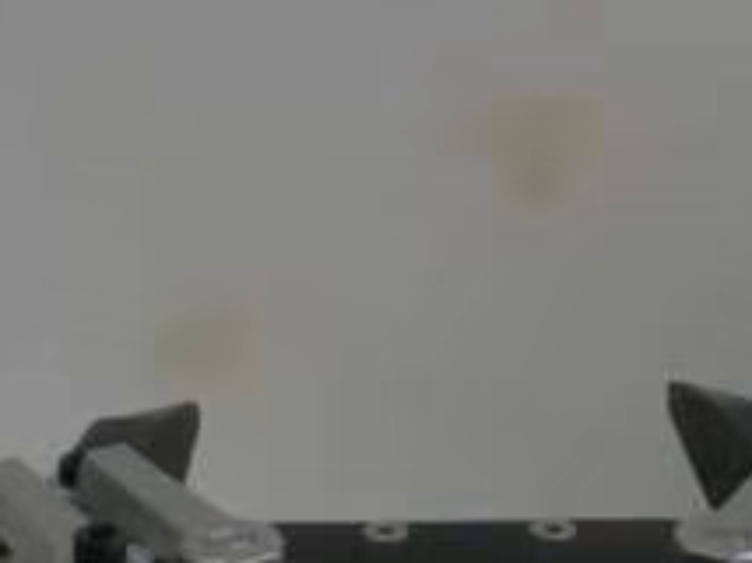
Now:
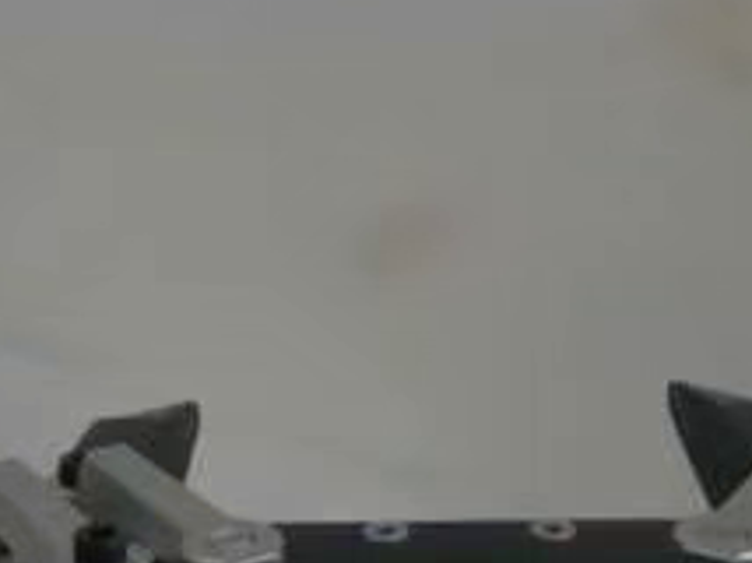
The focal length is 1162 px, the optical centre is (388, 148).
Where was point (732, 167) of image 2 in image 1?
[524, 291]
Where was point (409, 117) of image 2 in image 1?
[204, 232]
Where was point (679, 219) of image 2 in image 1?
[472, 342]
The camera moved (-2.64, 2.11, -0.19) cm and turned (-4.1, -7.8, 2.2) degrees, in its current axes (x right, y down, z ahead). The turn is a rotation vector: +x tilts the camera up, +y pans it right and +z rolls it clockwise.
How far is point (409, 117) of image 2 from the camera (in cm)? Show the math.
In image 1: (204, 232)
Lens distortion: small
Corrected for the turn = (204, 232) rotated by (4.1, 7.8, -2.2) degrees = (366, 152)
Disparity in x = 366 - 409 = -43 px
Pixels from centre = 366 - 388 = -22 px
Depth = (focal length * move right - pixels from centre * move ahead) / disparity = (1162 * (-2.64) - (-22) * (-0.19)) / (-43) = (-3067.68 - 4.18) / (-43) = -3071.86 / (-43) = 71.4 cm
